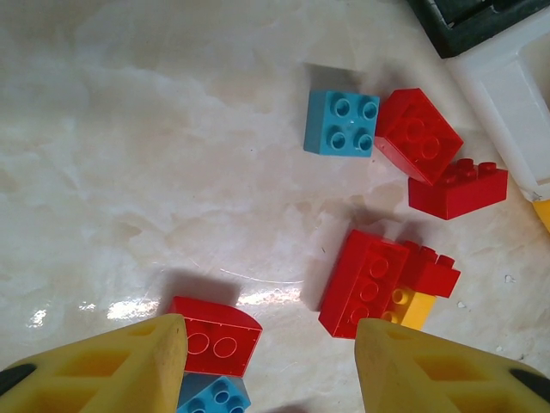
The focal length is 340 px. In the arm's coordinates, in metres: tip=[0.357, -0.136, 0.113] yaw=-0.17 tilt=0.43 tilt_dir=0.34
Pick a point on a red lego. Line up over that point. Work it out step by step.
Red lego: at (417, 139)
Going straight down, the gripper lands at: (204, 230)
Error right in the picture ≈ 0.115 m
Error up in the picture ≈ 0.048 m
Picture right, in the arm's axes = (cos(yaw), sin(yaw)) = (cos(-0.17), sin(-0.17)) = (0.986, -0.169)
Picture up, in the arm's axes = (-sin(yaw), cos(yaw)) = (0.169, 0.986)
Move = error right × picture right + error up × picture up = 0.115 × (0.986, -0.169) + 0.048 × (0.169, 0.986) = (0.122, 0.028) m
Target = tip + move = (0.357, -0.136) + (0.122, 0.028) = (0.479, -0.108) m
Distance to move = √(0.122² + 0.028²) = 0.125 m
Lined up before moving (within 0.02 m)? 0.125 ≥ 0.02, so no
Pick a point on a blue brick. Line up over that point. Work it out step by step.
Blue brick: at (340, 126)
Going straight down, the gripper lands at: (204, 230)
Error right in the picture ≈ 0.067 m
Error up in the picture ≈ 0.055 m
Picture right, in the arm's axes = (cos(yaw), sin(yaw)) = (cos(-0.17), sin(-0.17)) = (0.986, -0.169)
Picture up, in the arm's axes = (-sin(yaw), cos(yaw)) = (0.169, 0.986)
Move = error right × picture right + error up × picture up = 0.067 × (0.986, -0.169) + 0.055 × (0.169, 0.986) = (0.075, 0.043) m
Target = tip + move = (0.357, -0.136) + (0.075, 0.043) = (0.432, -0.093) m
Distance to move = √(0.075² + 0.043²) = 0.086 m
Lined up before moving (within 0.02 m)? 0.086 ≥ 0.02, so no
